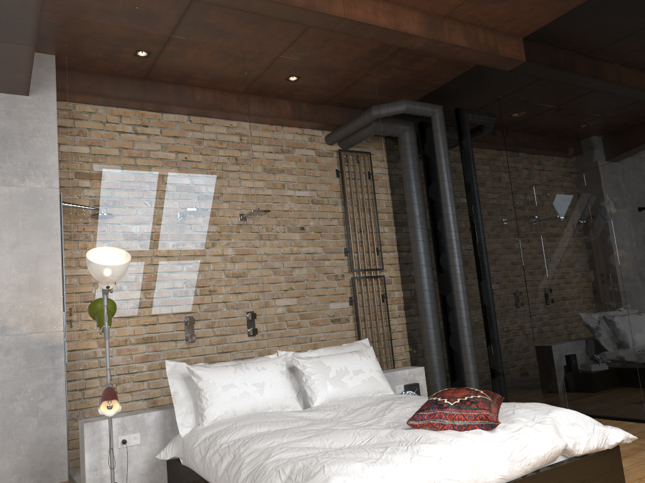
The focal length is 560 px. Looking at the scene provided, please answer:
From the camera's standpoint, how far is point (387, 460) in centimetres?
234

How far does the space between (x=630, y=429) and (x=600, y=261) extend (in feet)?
4.20

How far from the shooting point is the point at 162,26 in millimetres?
4335

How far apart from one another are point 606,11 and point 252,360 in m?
3.88

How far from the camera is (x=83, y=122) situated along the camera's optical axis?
4.02 m

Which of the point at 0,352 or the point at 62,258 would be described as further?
the point at 62,258

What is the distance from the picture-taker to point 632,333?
4.28 m

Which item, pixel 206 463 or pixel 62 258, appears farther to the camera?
pixel 62 258

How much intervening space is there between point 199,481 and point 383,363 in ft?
7.40

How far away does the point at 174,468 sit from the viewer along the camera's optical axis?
3557 millimetres

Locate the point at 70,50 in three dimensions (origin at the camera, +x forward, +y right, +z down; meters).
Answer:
(4.06, -1.83, -1.39)

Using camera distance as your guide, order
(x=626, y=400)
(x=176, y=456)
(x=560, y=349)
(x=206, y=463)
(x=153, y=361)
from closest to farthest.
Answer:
(x=206, y=463) < (x=176, y=456) < (x=153, y=361) < (x=626, y=400) < (x=560, y=349)

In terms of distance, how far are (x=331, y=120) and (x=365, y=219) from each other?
97cm

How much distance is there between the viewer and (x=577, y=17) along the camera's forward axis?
15.3 feet

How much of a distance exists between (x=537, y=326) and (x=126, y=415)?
3.51 meters

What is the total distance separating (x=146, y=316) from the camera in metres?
4.01

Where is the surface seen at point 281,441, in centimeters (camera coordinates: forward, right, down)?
(289, -21, 103)

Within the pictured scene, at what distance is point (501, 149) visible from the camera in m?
5.34

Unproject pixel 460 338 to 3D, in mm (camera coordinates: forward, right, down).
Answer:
(5479, 1356, 948)

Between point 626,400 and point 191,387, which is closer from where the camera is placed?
point 191,387

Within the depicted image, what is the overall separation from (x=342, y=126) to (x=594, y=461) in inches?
137

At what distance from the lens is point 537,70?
4.99 metres

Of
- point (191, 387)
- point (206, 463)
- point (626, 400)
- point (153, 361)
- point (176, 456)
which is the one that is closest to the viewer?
point (206, 463)
